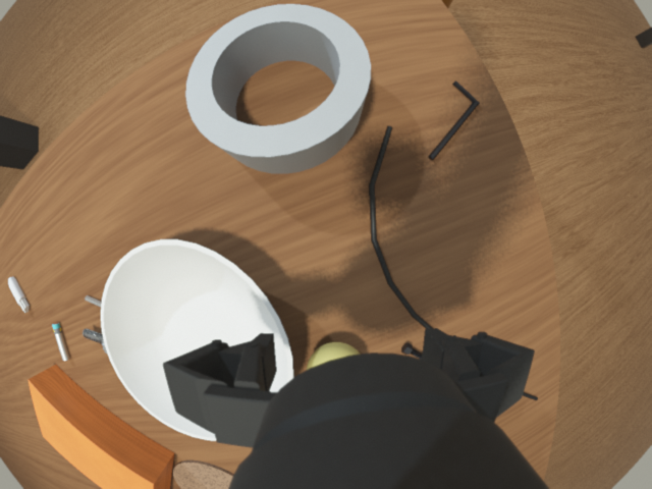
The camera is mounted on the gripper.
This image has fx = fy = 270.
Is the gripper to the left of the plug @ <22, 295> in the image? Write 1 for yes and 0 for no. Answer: 0
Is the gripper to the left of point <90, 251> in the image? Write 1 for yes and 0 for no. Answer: 0
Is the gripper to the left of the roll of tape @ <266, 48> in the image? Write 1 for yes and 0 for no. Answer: 0
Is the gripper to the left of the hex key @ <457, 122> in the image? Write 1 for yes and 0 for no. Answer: 1
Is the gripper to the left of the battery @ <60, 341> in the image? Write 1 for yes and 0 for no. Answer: 0
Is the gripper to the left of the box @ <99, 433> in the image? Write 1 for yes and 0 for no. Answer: 0
